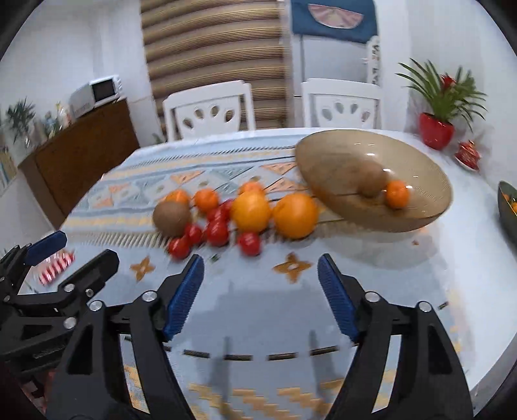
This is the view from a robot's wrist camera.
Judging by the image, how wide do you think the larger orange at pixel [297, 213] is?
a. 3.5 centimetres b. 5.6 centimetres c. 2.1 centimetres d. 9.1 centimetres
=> b
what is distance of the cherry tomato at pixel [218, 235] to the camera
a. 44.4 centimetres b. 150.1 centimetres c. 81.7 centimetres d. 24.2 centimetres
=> d
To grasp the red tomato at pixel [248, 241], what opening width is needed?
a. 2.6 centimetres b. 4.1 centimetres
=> a
